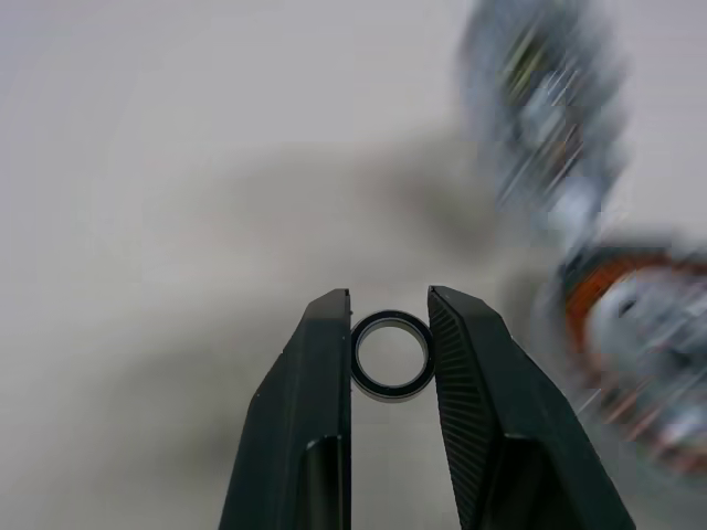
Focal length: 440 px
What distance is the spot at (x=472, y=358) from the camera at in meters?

About 0.069 m from the camera.

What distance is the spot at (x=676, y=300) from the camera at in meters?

About 0.145 m from the camera.

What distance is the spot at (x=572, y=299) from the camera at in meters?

About 0.143 m from the camera.

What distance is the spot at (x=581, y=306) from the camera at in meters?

About 0.142 m from the camera.

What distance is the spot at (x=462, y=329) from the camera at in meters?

About 0.075 m from the camera.

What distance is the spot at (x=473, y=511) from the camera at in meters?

About 0.067 m from the camera.

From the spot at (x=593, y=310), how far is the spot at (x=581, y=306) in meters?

Around 0.004 m, point to point.

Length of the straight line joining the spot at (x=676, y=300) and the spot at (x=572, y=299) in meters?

I'd say 0.036 m.

